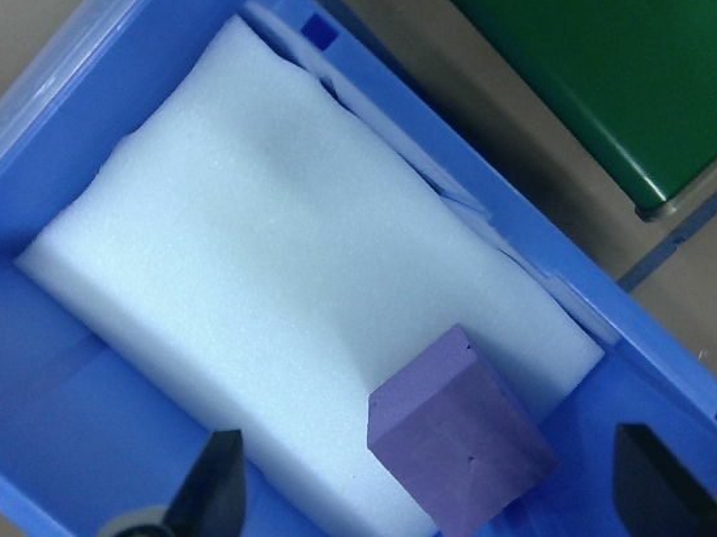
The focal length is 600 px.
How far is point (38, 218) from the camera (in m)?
0.30
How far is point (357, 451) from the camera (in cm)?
31.8
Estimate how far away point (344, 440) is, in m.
0.32
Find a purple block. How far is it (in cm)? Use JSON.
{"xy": [449, 429], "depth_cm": 25.2}
